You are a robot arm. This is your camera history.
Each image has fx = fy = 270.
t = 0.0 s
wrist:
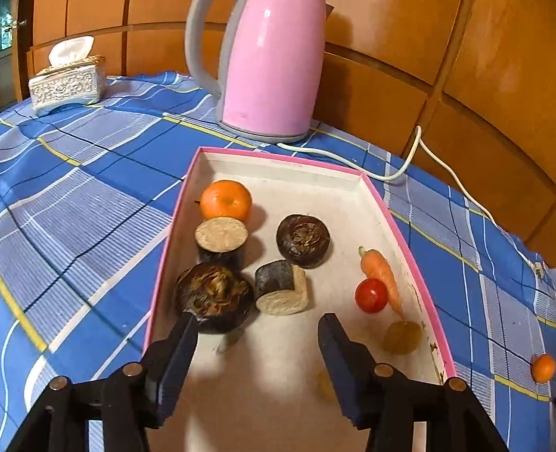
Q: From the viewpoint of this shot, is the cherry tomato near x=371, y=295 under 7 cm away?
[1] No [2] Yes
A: [1] No
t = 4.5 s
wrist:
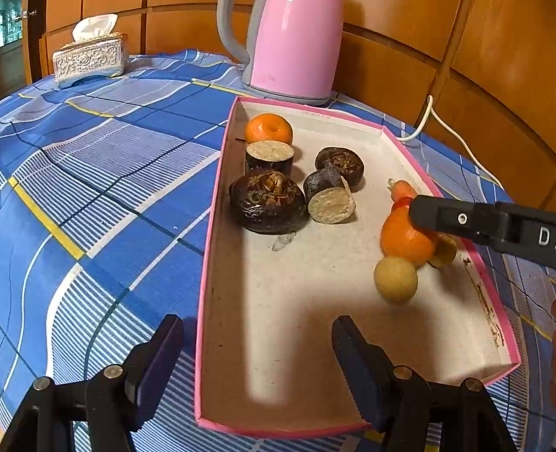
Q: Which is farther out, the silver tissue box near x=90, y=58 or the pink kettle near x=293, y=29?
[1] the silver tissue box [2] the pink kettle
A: [1] the silver tissue box
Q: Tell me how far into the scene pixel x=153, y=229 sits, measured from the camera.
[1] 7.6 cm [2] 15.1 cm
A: [2] 15.1 cm
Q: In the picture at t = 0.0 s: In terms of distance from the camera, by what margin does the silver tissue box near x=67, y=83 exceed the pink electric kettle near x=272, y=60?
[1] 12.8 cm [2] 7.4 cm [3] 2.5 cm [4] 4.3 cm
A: [2] 7.4 cm
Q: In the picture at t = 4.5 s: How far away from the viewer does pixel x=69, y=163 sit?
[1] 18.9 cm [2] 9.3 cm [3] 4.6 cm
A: [1] 18.9 cm
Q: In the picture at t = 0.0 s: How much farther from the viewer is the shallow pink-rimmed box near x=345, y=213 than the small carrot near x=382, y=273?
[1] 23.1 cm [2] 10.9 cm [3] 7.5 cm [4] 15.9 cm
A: [3] 7.5 cm
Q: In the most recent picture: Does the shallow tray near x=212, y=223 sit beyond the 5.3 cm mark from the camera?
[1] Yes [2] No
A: [1] Yes
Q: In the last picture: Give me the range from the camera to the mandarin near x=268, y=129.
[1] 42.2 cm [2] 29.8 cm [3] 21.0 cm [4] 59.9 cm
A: [3] 21.0 cm
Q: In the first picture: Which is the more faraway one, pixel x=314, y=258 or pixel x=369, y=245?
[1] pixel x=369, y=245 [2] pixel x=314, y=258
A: [1] pixel x=369, y=245
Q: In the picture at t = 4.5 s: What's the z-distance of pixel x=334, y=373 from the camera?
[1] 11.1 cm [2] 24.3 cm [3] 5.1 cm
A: [1] 11.1 cm
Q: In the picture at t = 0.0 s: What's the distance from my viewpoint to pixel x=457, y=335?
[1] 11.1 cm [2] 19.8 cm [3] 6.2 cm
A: [2] 19.8 cm
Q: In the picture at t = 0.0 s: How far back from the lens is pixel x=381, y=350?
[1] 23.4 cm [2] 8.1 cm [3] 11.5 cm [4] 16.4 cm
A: [4] 16.4 cm
